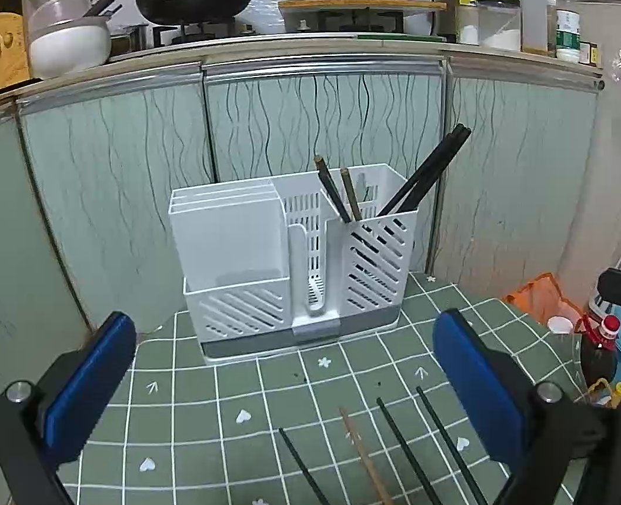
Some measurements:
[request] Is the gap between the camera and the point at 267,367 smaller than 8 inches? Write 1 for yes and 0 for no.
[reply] 0
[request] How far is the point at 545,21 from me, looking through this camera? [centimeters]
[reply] 56.8 centimeters
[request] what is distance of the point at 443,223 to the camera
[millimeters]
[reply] 740 millimeters
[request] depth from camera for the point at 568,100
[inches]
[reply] 23.7 inches
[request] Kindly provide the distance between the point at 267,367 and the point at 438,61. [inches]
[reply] 23.0 inches
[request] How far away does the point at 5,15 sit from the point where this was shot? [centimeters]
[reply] 54.7 centimeters
